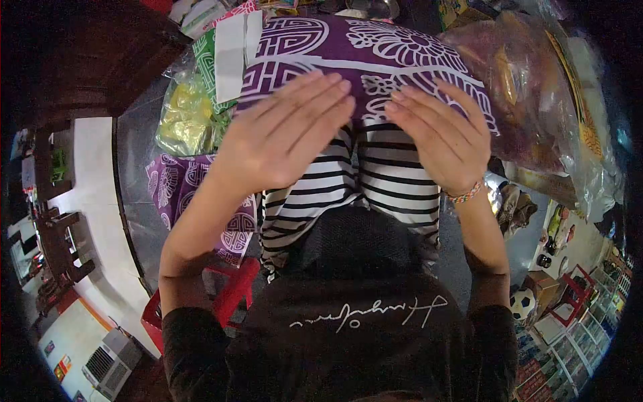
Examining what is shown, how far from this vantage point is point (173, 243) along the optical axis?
20.6cm

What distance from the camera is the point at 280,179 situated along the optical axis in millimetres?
142

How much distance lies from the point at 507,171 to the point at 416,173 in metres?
0.778

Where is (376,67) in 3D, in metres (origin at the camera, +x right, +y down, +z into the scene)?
(0.056, -0.148, 0.177)

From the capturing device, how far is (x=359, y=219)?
328mm

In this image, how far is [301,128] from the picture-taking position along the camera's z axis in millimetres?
139

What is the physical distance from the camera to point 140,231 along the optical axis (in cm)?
81.4

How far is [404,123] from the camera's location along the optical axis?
0.496ft

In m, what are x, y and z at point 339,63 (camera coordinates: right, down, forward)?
(0.016, -0.147, 0.174)

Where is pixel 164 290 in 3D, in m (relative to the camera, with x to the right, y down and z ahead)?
(-0.217, 0.114, 0.201)

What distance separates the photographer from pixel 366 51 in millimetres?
182

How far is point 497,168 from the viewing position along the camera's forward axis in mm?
643

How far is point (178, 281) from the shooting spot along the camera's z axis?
208 mm
